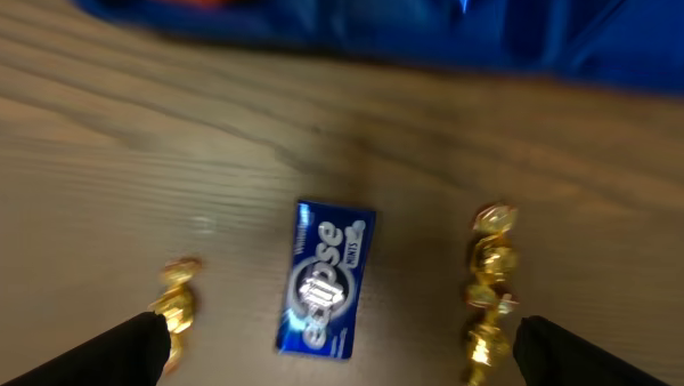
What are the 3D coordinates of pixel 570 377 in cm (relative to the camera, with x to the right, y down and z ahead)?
(4.8, 3.9, 7.6)

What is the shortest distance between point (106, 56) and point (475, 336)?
0.244 meters

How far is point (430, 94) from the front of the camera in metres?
0.199

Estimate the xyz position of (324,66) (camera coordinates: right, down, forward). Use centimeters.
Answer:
(-0.9, -6.6, 19.8)

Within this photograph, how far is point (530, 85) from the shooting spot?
20.1 cm

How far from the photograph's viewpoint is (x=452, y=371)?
20.6cm

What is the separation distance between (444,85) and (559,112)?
0.066 metres

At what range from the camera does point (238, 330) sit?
0.201m

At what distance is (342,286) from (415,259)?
51 millimetres

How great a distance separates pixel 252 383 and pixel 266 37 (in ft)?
0.585

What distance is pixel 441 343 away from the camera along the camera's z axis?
0.674ft

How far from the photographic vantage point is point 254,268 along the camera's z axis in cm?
20.0

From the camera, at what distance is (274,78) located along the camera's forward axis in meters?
0.197

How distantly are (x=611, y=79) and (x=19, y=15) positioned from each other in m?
0.298

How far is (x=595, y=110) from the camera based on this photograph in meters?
0.203

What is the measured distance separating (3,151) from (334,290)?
18.5 centimetres

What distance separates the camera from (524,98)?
0.660 ft

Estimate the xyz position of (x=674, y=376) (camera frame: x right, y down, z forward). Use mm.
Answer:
(193, 106, 211)
